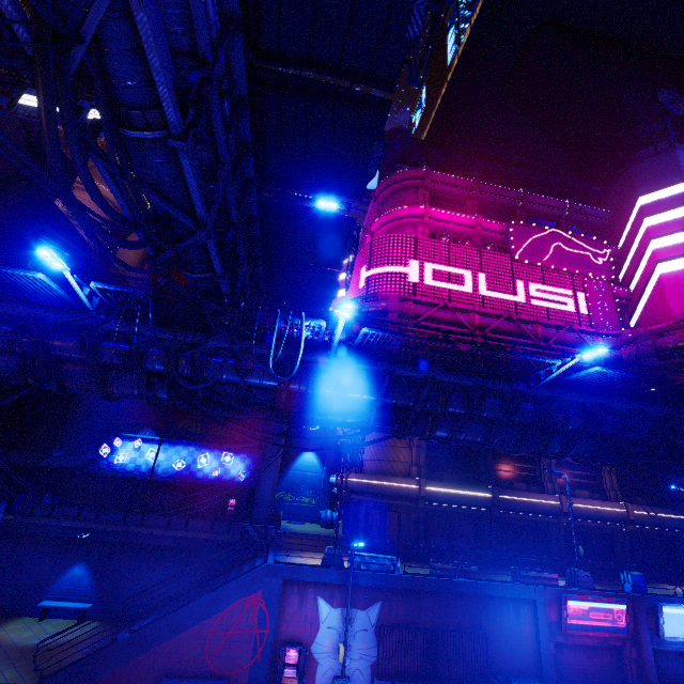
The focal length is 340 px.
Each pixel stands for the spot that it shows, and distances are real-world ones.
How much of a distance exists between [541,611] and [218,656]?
1446cm

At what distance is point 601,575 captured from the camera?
905 inches

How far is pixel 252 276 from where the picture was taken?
1712cm

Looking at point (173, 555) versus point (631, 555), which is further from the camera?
point (631, 555)

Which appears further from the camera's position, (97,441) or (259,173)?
(97,441)

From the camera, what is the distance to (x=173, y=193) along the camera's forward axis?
8.14m

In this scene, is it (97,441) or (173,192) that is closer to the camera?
(173,192)

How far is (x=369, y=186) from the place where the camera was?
39.7 meters

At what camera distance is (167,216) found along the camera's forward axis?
8.70 meters

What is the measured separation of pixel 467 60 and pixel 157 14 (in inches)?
2704

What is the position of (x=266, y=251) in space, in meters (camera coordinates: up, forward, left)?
(4.60, 17.42, 3.84)

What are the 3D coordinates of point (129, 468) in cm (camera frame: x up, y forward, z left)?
(-982, 2653, 1646)

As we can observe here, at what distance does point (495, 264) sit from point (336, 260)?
17367 mm

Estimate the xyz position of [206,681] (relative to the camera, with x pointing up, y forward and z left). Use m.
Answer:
(-12.98, 13.08, 5.17)

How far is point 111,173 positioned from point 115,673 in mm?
17477

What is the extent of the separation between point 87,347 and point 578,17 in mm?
67382

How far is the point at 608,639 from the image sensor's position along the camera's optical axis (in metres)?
16.7

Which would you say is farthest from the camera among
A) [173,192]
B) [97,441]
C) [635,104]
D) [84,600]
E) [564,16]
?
[564,16]

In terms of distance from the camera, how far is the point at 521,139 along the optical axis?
200 feet

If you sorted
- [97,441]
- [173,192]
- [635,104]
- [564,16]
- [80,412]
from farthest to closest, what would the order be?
[564,16] → [635,104] → [97,441] → [80,412] → [173,192]

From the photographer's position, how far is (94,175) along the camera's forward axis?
40594 mm

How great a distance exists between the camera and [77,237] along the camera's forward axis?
89.0 feet

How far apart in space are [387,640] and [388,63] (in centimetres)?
2140
